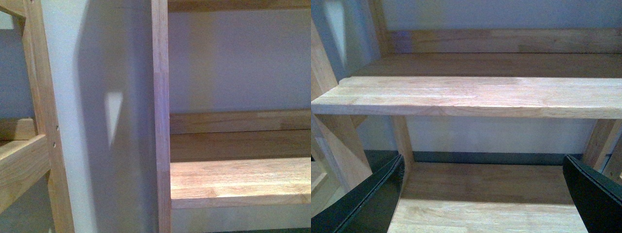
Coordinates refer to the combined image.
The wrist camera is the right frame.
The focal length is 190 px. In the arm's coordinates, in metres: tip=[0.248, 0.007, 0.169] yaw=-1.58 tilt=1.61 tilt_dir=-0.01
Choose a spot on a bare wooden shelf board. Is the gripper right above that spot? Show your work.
Bare wooden shelf board: pixel (471, 95)
Going straight down, the gripper lands at: (481, 219)
Error right in the picture: about -0.002 m
Error up in the picture: about 0.182 m
Picture right, in the arm's axes = (cos(yaw), sin(yaw)) = (cos(-1.58), sin(-1.58)) = (-0.009, -1.000)
Picture up, in the arm's axes = (-sin(yaw), cos(yaw)) = (1.000, -0.009)
Move = error right * picture right + error up * picture up = -0.002 * (-0.009, -1.000) + 0.182 * (1.000, -0.009) = (0.182, 0.000) m
Goal = tip + move = (0.248, 0.007) + (0.182, 0.000) = (0.430, 0.007) m
Length of the move = sqrt(0.182^2 + 0.000^2) = 0.182 m
Lined up (within 0.02 m)? 0.182 >= 0.02, so no
